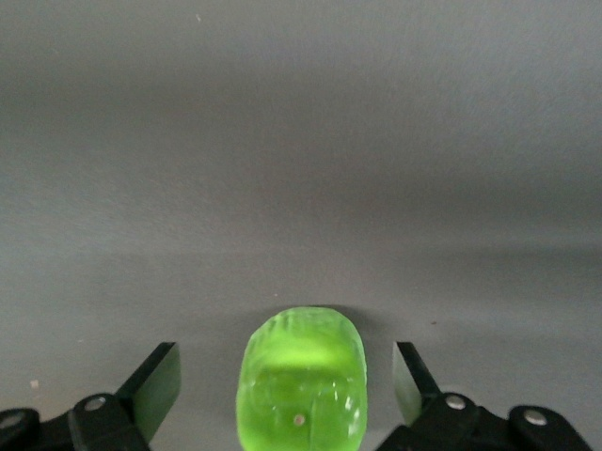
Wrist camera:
How far is pixel [541, 72] beyond the apple at pixel [303, 381] as seen from the camera? Answer in a sentence. -> Pixel [541, 72] sits deeper in the scene than the apple at pixel [303, 381], by 5.8 centimetres.
How far is pixel [378, 76] beyond pixel [246, 354] as seen from the camera? Answer in a sentence. -> Pixel [378, 76] sits deeper in the scene than pixel [246, 354], by 3.8 centimetres.
How far is pixel [284, 99] from me, looking through this camera? Answer in a sentence. -> Seen from the camera, pixel [284, 99] lies at a depth of 20.8 centimetres.
